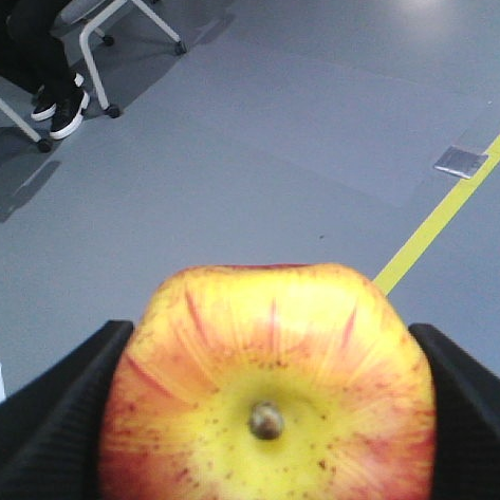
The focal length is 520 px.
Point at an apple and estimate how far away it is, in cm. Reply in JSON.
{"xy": [270, 383], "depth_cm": 9.9}
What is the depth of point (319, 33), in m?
2.370
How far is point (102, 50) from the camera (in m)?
2.801
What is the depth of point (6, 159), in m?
2.287
